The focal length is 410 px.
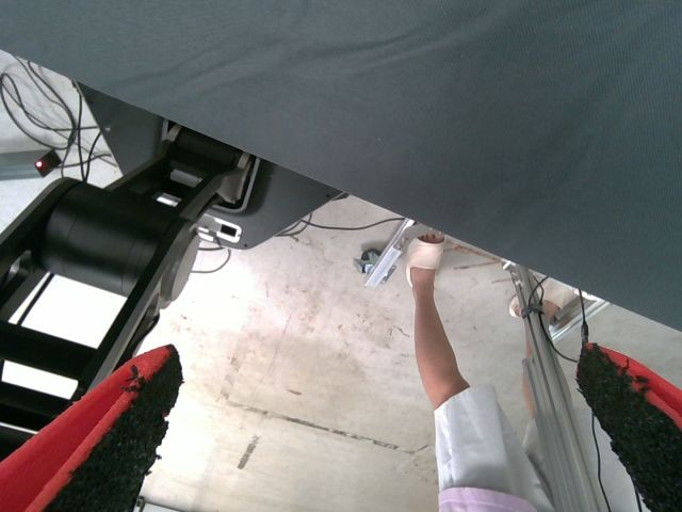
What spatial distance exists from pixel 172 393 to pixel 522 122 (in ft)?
0.647

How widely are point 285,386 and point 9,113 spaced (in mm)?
1583

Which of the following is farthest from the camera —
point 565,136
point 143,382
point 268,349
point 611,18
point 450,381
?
point 268,349

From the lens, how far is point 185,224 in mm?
517

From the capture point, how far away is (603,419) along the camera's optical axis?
88 millimetres

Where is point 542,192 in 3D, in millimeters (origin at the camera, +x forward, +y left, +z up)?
(229, -111, 40)

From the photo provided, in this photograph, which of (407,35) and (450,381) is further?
(450,381)

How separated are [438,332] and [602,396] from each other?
1.124 m

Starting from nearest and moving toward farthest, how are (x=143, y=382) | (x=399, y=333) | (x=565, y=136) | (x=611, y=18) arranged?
1. (x=143, y=382)
2. (x=611, y=18)
3. (x=565, y=136)
4. (x=399, y=333)

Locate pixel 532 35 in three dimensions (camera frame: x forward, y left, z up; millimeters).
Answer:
(178, -83, 100)

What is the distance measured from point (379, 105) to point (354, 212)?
113.1cm

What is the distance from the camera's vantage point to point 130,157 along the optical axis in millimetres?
889

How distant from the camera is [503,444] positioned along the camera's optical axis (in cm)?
81.1

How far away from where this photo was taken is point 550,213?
0.237 metres

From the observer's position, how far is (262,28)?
18.5cm

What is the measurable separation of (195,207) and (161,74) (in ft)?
1.428

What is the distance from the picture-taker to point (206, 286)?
1643mm

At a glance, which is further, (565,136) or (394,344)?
(394,344)

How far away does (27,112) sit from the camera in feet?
3.768

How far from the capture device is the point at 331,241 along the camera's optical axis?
1.425 meters

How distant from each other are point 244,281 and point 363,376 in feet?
2.598

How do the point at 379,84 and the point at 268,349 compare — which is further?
the point at 268,349

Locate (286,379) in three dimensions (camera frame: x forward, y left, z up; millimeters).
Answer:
(2080, 293, -583)
